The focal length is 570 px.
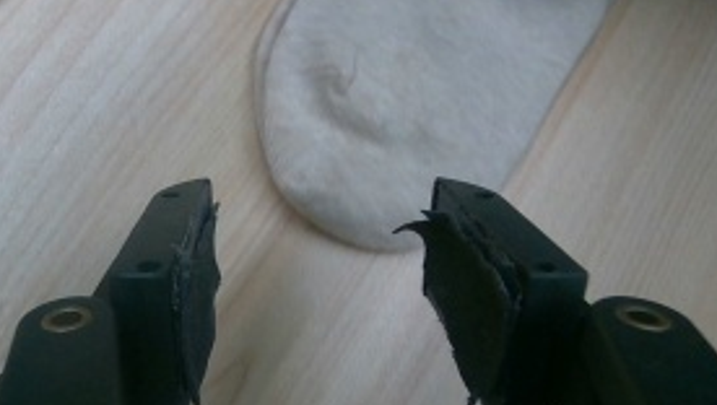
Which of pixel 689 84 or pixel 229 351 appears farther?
pixel 689 84

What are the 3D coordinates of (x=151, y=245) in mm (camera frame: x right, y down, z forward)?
(-32, 7, 84)

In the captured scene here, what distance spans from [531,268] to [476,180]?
92 mm

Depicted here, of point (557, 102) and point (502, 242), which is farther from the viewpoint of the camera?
point (557, 102)

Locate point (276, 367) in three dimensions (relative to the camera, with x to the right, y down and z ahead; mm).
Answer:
(-21, 42, 141)

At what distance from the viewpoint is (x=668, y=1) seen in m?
0.209

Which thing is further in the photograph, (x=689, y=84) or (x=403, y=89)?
(x=689, y=84)

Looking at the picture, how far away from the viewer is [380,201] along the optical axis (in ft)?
0.526

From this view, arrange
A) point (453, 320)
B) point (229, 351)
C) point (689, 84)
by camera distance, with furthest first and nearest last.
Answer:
point (689, 84) → point (229, 351) → point (453, 320)

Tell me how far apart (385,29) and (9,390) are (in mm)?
146

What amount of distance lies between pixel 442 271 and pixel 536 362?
0.085 ft

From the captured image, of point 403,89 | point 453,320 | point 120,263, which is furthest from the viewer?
point 403,89

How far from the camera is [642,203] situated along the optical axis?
18.6cm

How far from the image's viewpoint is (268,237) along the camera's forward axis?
14.9 cm

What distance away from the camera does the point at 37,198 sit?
0.134 meters

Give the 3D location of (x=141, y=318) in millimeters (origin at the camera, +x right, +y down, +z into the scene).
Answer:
(-30, 16, 75)

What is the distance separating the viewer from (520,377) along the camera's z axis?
0.083 metres

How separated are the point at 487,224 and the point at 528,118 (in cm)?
9.8

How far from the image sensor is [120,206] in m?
0.139

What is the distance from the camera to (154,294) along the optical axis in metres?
0.075

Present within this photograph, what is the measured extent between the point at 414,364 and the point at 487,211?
6.8 cm

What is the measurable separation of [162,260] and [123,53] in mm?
93

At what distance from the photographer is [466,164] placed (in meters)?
0.171
